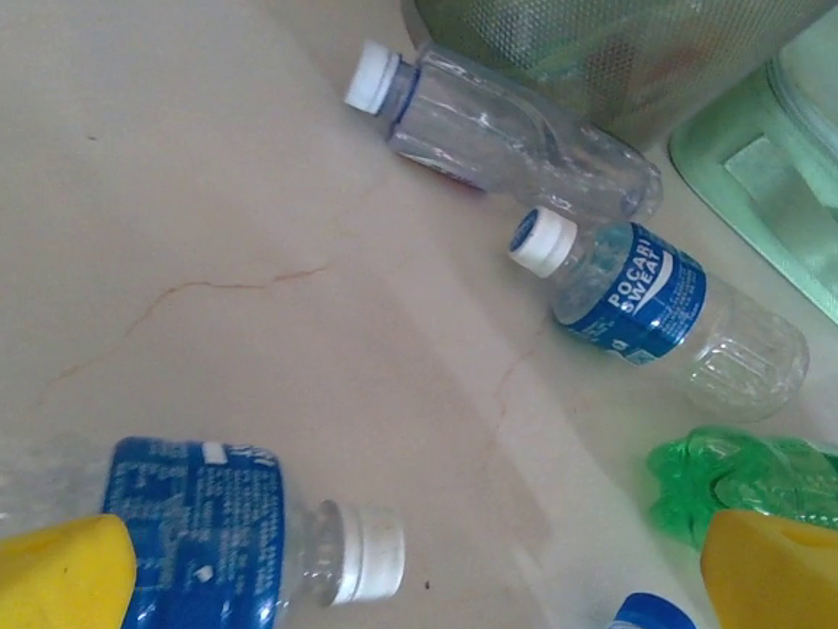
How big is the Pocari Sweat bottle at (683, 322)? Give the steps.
True span ≈ 16.7 cm
Endpoints: (517, 228), (798, 388)
Apparent span = sqrt((798 - 517)^2 + (388 - 228)^2) = 323 px
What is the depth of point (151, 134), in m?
0.255
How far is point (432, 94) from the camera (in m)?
0.278
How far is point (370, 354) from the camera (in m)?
0.256
